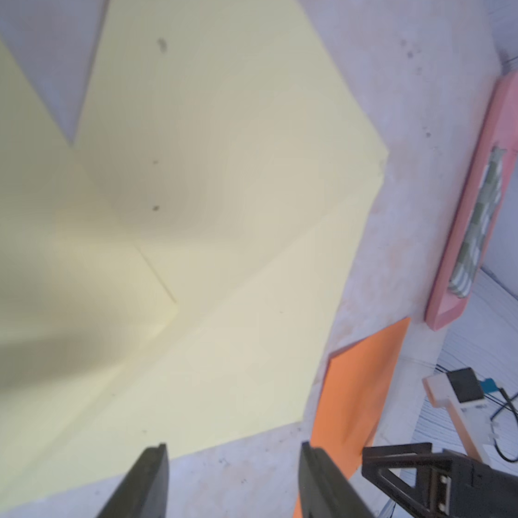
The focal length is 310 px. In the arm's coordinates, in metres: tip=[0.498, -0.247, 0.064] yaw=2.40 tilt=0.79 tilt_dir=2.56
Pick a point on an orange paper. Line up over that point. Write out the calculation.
Orange paper: at (361, 365)
Going straight down, the gripper lands at: (151, 388)
Error right in the picture ≈ 0.213 m
Error up in the picture ≈ -0.091 m, after correcting for the viewing angle (in raw pixels, the point is above the landing spot)
Picture right, in the arm's axes = (cos(yaw), sin(yaw)) = (cos(2.40), sin(2.40)) = (-0.737, 0.675)
Picture up, in the arm's axes = (-sin(yaw), cos(yaw)) = (-0.675, -0.737)
Move = error right × picture right + error up × picture up = 0.213 × (-0.737, 0.675) + (-0.091) × (-0.675, -0.737) = (-0.096, 0.211) m
New position = tip + move = (0.498, -0.247) + (-0.096, 0.211) = (0.402, -0.036) m
Distance to move = √((-0.096)² + 0.211²) = 0.232 m
Lined up to begin with (within 0.02 m)? 0.232 ≥ 0.02, so no
